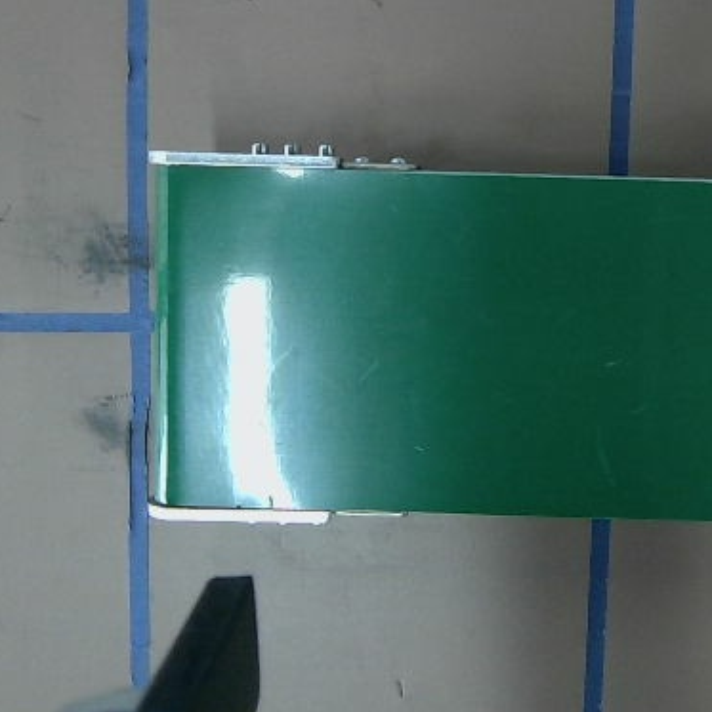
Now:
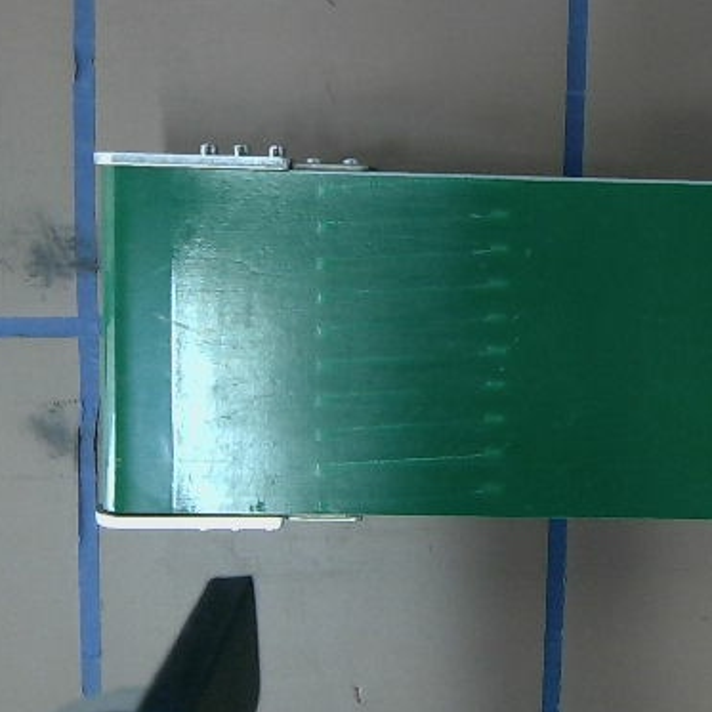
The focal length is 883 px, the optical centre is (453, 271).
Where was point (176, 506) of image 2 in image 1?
[225, 499]
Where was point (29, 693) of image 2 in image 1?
[80, 681]
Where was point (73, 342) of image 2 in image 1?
[125, 338]
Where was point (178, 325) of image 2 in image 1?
[228, 321]
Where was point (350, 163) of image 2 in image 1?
[398, 162]
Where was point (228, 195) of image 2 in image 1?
[278, 194]
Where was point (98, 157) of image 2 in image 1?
[152, 156]
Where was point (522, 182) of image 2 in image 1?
[568, 181]
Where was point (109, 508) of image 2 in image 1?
[160, 500]
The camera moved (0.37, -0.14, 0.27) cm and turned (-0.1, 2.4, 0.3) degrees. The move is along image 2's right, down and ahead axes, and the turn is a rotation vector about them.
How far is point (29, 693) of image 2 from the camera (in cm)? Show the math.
Same point in image 1: (80, 681)
Lens distortion: small
Without the rotation = (80, 681) rotated by (0.1, -2.4, -0.3) degrees = (38, 689)
Parallax in x = 38 - 29 = 9 px, too small to triangulate
Estimated depth ≈ 45.8 cm
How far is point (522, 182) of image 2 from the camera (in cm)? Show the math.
Same point in image 1: (568, 181)
Lens distortion: small
Without the rotation = (568, 181) rotated by (0.1, -2.4, -0.3) degrees = (530, 179)
Parallax in x = 530 - 522 = 8 px, too small to triangulate
Estimated depth ≈ 37.9 cm
